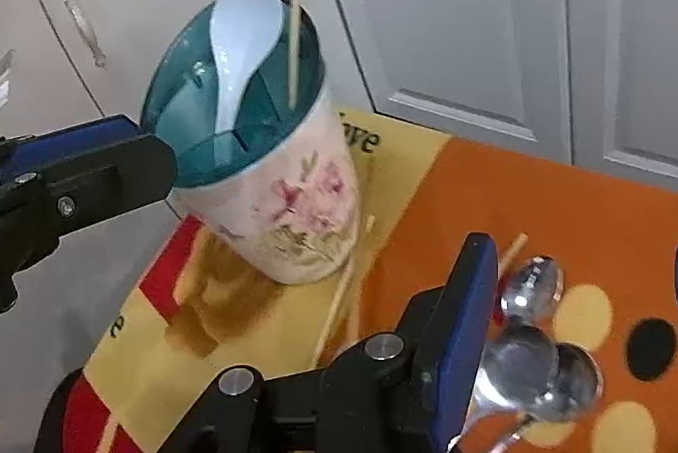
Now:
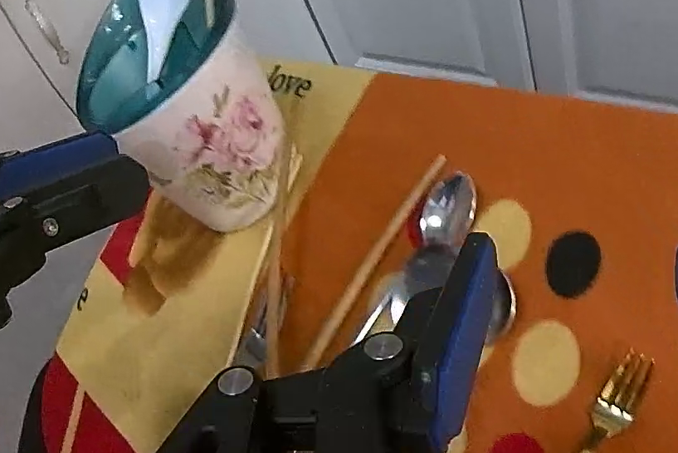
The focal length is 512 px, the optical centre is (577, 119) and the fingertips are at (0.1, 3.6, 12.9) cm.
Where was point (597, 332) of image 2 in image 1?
[672, 413]
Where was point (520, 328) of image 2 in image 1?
[601, 408]
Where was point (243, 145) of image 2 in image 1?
[323, 207]
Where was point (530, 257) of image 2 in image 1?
[611, 340]
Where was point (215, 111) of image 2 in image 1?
[302, 175]
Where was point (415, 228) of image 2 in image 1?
[498, 305]
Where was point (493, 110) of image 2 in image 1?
[571, 190]
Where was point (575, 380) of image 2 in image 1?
out of view
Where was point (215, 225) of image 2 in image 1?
[278, 277]
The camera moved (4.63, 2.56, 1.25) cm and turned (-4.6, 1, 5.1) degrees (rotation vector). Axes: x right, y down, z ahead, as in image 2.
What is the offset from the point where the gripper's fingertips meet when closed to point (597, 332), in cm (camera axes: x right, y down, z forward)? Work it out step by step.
Match in image 1: (672, 413)
Lens distortion: too large to triangulate
Estimated depth ≈ 22.1 cm
Right of the camera ≈ 0.9 cm
Down from the camera ≈ 9.8 cm
Offset = (right, down, depth) − fingertips = (0.9, 9.8, 22.1) − (0.1, 3.6, 12.9) = (0.8, 6.2, 9.2) cm
Would closing now pinch that exact spot? no
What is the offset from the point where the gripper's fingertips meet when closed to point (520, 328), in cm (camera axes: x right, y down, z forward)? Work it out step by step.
Match in image 1: (601, 408)
Lens distortion: too large to triangulate
Estimated depth ≈ 22.5 cm
Right of the camera ≈ -2.7 cm
Down from the camera ≈ 9.8 cm
Offset = (right, down, depth) − fingertips = (-2.7, 9.8, 22.5) − (0.1, 3.6, 12.9) = (-2.8, 6.2, 9.6) cm
Would closing now pinch that exact spot? no
